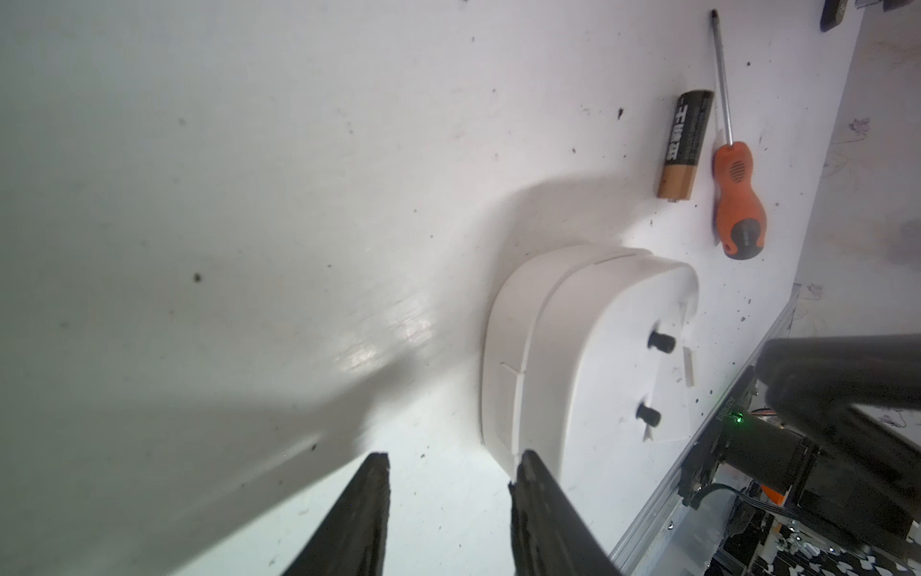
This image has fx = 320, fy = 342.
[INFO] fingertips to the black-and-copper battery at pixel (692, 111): 4.5 in right, then 3.5 in up, then 4.4 in forward
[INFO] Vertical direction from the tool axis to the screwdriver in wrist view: up
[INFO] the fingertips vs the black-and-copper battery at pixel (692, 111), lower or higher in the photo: lower
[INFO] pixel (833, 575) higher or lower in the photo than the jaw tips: lower
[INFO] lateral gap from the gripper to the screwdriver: 7.4 in right
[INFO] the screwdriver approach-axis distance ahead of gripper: 5.8 in
